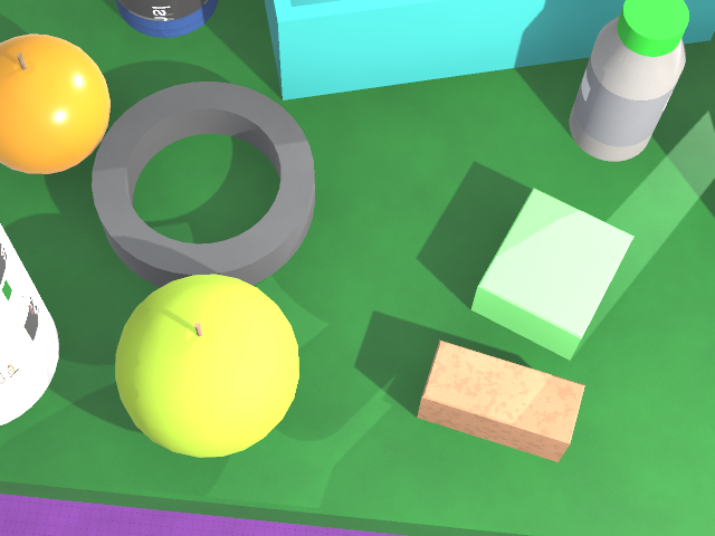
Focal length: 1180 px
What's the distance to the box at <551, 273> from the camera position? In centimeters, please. 55.2
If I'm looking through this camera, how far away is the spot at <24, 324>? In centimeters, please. 50.1
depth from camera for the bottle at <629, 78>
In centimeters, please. 55.0
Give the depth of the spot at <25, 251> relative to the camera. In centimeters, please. 58.3
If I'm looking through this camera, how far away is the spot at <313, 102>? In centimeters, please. 62.4
